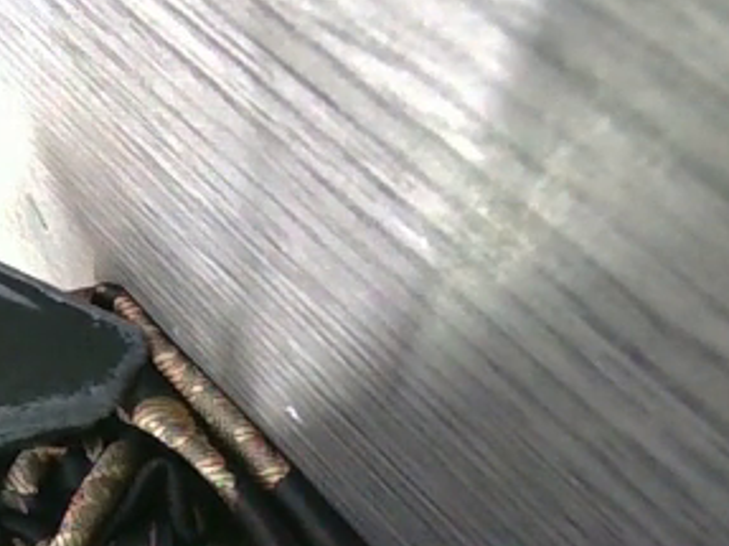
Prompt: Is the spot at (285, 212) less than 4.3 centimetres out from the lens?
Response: No.

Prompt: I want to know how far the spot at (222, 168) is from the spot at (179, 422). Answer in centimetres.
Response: 4.2 centimetres.

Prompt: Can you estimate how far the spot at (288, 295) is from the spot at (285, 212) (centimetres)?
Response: 1.1 centimetres.

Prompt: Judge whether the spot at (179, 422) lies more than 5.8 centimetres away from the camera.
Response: Yes.

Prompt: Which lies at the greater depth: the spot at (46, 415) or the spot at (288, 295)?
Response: The spot at (46, 415).

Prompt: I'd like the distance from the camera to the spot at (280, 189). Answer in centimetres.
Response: 7.7 centimetres.

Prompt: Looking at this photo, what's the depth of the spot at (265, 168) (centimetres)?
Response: 7.7 centimetres.

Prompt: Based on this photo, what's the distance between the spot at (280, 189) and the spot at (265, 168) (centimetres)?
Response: 0.2 centimetres.

